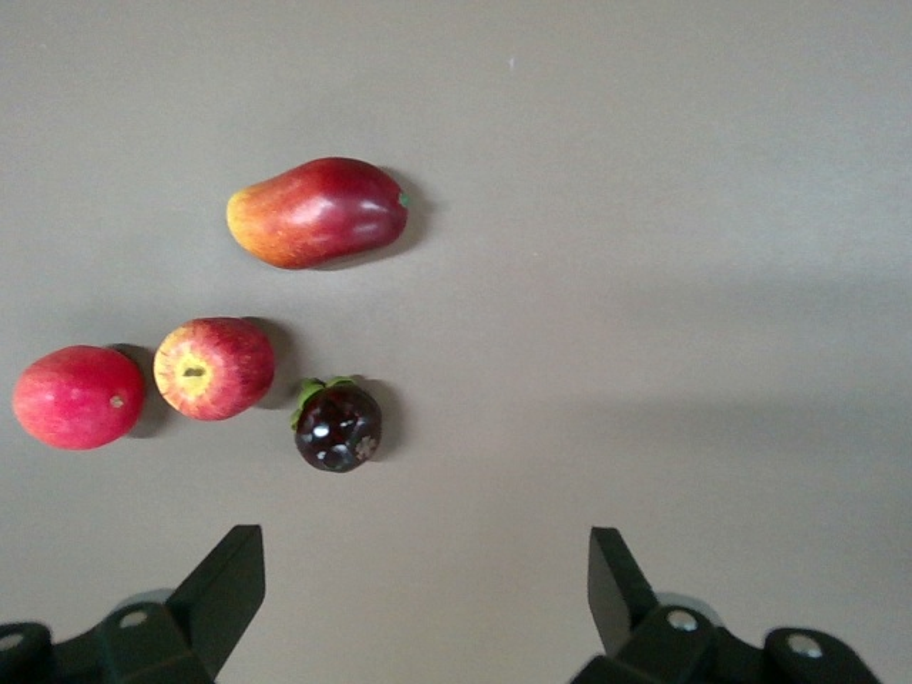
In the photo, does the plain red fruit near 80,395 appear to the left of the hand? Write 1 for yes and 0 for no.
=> 1
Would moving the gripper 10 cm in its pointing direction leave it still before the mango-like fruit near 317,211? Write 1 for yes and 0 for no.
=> 1
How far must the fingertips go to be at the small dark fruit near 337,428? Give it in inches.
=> 8.2 in.
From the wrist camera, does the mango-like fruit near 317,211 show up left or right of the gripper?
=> Left.
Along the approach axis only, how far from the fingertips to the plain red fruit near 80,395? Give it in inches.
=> 8.3 in.
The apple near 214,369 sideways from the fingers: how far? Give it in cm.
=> Left 14.9 cm.
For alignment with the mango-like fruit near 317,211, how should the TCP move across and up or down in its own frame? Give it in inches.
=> Left 3.0 in / up 5.1 in.
